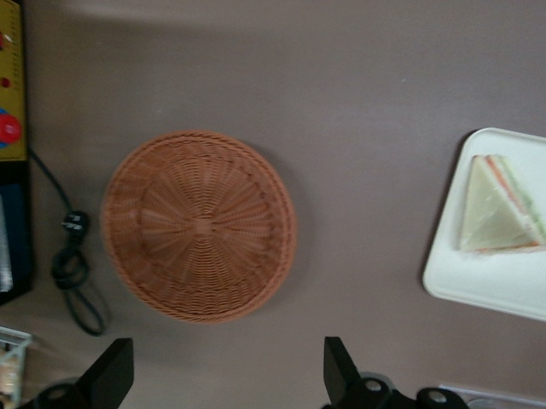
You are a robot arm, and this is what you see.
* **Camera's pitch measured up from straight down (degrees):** 11
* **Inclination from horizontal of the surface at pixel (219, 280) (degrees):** 7
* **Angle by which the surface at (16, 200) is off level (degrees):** 83
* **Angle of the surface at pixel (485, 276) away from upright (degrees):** 90
